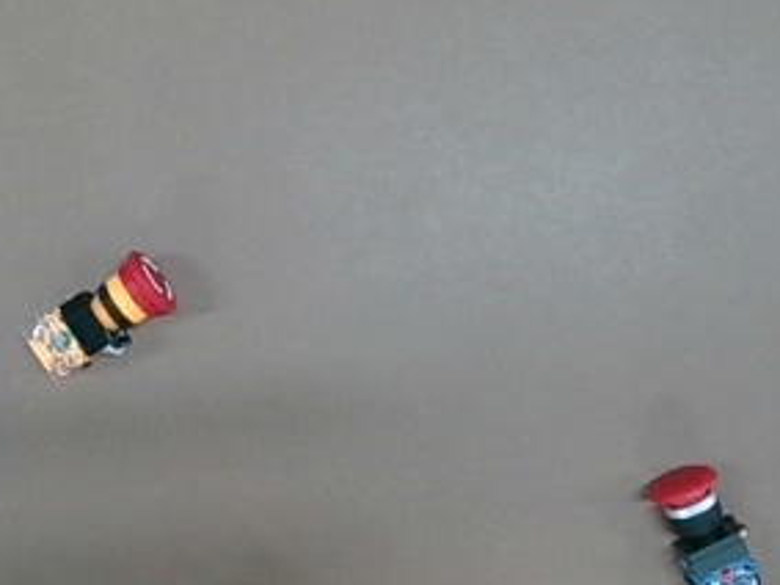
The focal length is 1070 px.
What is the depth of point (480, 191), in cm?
58.6
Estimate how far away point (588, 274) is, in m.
0.591
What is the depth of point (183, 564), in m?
0.619
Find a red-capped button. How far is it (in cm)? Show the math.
Location: (687, 484)
Edge pixels: (654, 501), (715, 470)
Size in the image = sqrt((715 - 654)**2 + (501 - 470)**2) = 68 px
Actual size ~ 3.7 cm
Distance from the camera = focal length * actual size / size in the image = 1070 * 3.7 / 68 = 58.2 cm
